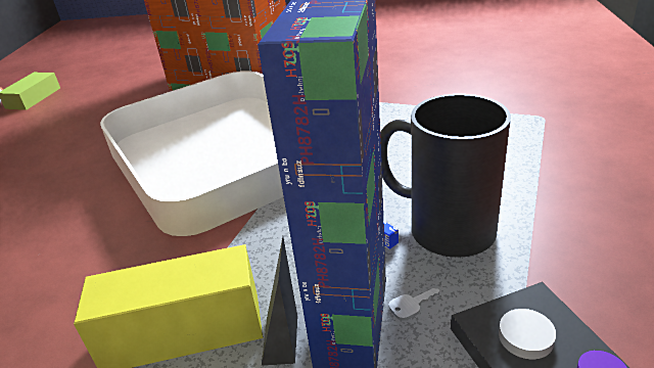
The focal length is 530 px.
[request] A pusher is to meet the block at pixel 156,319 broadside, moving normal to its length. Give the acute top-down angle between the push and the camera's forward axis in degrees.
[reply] 12°
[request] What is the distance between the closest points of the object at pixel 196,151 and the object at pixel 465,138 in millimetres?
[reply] 77 mm
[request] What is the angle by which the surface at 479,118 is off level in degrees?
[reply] 90°
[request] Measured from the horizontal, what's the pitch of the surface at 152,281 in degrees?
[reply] 0°
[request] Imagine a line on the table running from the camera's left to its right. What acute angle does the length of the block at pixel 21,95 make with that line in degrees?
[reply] 74°
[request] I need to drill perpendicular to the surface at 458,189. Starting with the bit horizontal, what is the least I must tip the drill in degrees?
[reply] 0°
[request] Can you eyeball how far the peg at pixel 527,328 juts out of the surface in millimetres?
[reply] 8 mm
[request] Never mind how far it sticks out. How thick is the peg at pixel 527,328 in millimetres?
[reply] 35 mm
